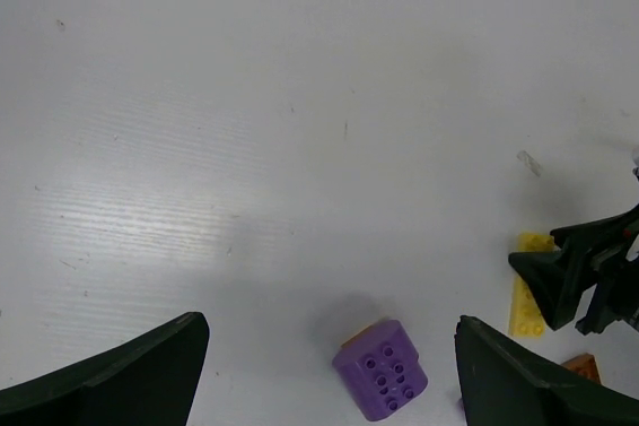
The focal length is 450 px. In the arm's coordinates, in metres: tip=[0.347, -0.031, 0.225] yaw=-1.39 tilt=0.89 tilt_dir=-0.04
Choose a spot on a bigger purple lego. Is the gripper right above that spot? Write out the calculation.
Bigger purple lego: at (378, 371)
Spot straight below the gripper: (269, 289)
Error right in the picture ~ 0.077 m
Error up in the picture ~ -0.059 m
Picture right, in the arm's axes = (cos(yaw), sin(yaw)) = (cos(-1.39), sin(-1.39)) = (0.180, -0.984)
Picture up, in the arm's axes = (-sin(yaw), cos(yaw)) = (0.984, 0.180)
Move = error right * picture right + error up * picture up = 0.077 * (0.180, -0.984) + (-0.059) * (0.984, 0.180) = (-0.044, -0.086) m
Goal = tip + move = (0.347, -0.031) + (-0.044, -0.086) = (0.303, -0.117) m
Length of the move = sqrt((-0.044)**2 + (-0.086)**2) = 0.097 m
Lined up (within 0.02 m)? 0.097 >= 0.02, so no
